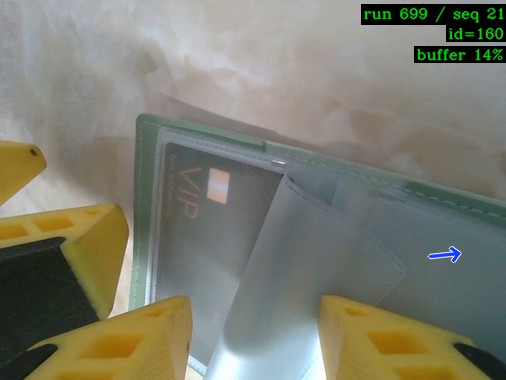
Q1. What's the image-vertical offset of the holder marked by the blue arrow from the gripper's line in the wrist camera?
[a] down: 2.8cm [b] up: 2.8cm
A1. b

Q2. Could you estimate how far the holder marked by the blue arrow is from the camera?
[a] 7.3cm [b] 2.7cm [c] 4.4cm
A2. a

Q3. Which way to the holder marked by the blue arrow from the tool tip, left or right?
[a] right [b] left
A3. a

